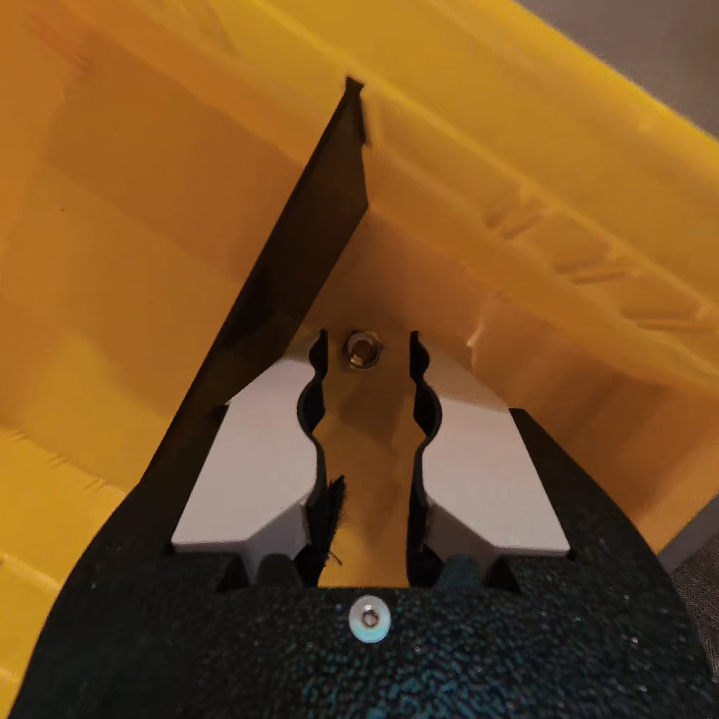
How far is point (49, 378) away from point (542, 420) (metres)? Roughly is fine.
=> approximately 0.24 metres
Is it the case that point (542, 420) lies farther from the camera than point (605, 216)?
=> yes
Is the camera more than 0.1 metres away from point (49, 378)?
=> yes
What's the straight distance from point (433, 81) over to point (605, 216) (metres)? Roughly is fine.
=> approximately 0.04 metres
